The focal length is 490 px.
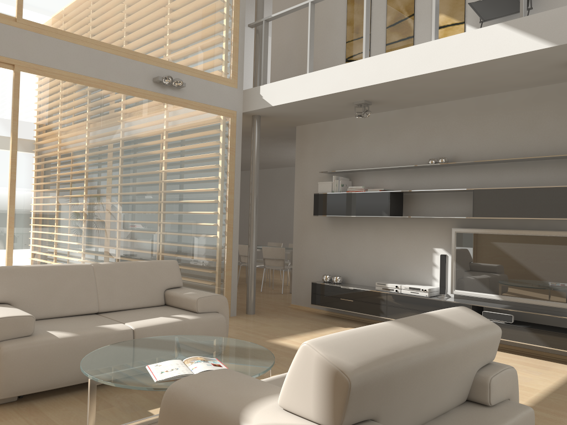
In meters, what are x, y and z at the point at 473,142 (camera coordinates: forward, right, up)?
(5.44, 2.10, 0.78)

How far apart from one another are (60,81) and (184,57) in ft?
5.08

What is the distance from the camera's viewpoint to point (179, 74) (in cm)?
584

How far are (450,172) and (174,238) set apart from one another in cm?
330

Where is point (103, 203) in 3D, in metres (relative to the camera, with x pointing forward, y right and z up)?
(5.19, -1.90, 0.10)

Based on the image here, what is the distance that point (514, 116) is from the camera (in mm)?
5139

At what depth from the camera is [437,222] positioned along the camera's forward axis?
571cm

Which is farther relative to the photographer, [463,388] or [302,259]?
[302,259]

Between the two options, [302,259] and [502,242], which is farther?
[302,259]

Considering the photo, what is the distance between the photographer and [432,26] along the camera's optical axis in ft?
15.3

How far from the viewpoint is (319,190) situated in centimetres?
662

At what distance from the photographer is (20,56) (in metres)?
4.61

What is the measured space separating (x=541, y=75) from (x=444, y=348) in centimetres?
366

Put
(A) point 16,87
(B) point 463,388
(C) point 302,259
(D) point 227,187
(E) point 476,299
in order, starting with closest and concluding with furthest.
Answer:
(B) point 463,388 < (A) point 16,87 < (E) point 476,299 < (D) point 227,187 < (C) point 302,259

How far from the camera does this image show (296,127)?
7353mm

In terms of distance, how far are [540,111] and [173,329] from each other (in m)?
4.12

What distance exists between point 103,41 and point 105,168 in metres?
1.34

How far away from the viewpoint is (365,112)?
5738 millimetres

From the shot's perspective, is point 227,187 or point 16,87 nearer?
point 16,87

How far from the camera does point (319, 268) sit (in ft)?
22.8

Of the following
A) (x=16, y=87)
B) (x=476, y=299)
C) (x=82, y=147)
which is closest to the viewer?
(x=16, y=87)

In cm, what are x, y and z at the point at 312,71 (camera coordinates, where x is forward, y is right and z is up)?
(583, 34, 168)

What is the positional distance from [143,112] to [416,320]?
431 centimetres
